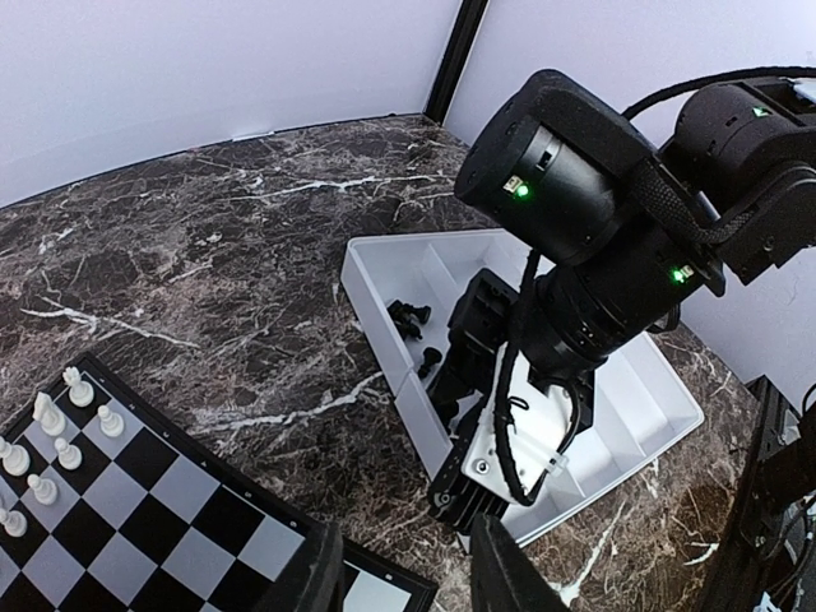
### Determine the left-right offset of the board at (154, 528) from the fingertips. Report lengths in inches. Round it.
From here, 6 in left.

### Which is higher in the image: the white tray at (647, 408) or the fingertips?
In the image, the white tray at (647, 408) appears higher than the fingertips.

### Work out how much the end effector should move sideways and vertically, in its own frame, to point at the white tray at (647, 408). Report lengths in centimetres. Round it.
It's 24 cm right and 16 cm down in the gripper's frame.

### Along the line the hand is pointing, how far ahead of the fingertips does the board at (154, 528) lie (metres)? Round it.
Approximately 0.07 m.

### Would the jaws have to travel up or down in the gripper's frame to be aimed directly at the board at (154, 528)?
In the tool frame, the vertical direction toward the board at (154, 528) is down.

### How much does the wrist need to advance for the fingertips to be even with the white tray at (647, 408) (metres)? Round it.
The white tray at (647, 408): 0.24 m.

